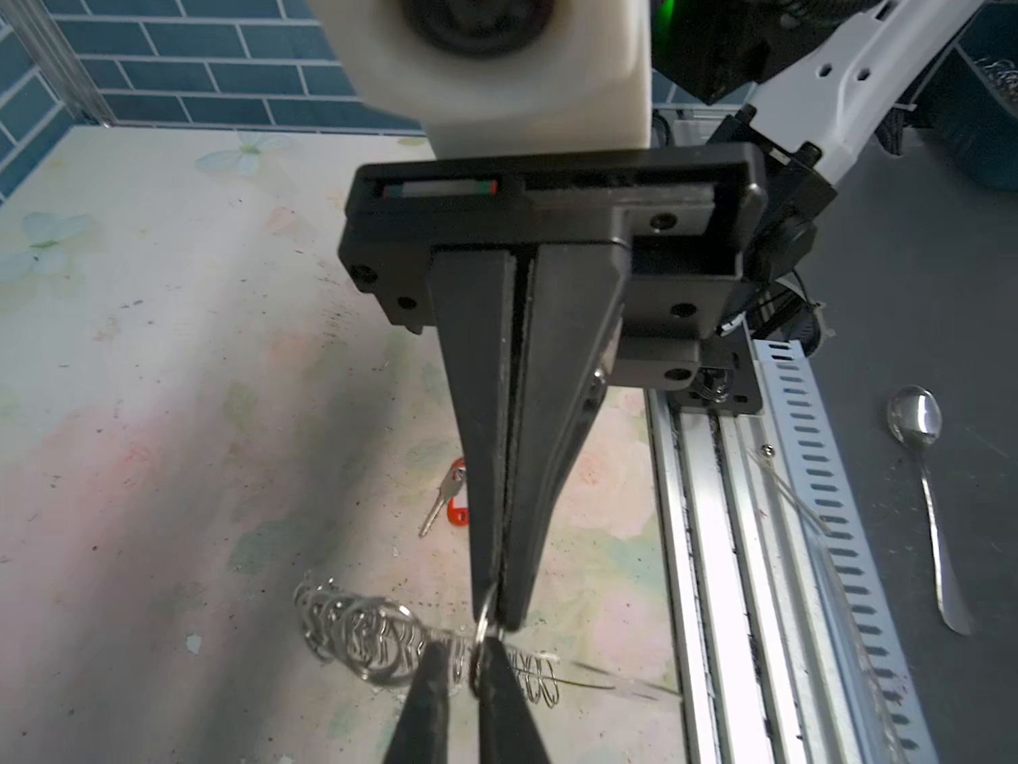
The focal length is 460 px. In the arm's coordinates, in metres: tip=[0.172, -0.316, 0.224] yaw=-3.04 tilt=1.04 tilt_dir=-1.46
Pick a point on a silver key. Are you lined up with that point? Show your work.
Silver key: at (445, 495)
Where the gripper would land if it went straight down: (462, 644)
Offset right in the picture ≈ -0.016 m
Offset up in the picture ≈ 0.107 m
Picture right, in the arm's axes = (cos(yaw), sin(yaw)) = (cos(-3.04), sin(-3.04)) = (-0.995, -0.101)
Picture up, in the arm's axes = (-sin(yaw), cos(yaw)) = (0.101, -0.995)
Move = offset right × picture right + offset up × picture up = -0.016 × (-0.995, -0.101) + 0.107 × (0.101, -0.995) = (0.027, -0.105) m
Target = tip + move = (0.172, -0.316) + (0.027, -0.105) = (0.199, -0.421) m
Length of the move = √(0.027² + (-0.105)²) = 0.108 m
Lined up (within 0.02 m)? 0.108 ≥ 0.02, so no
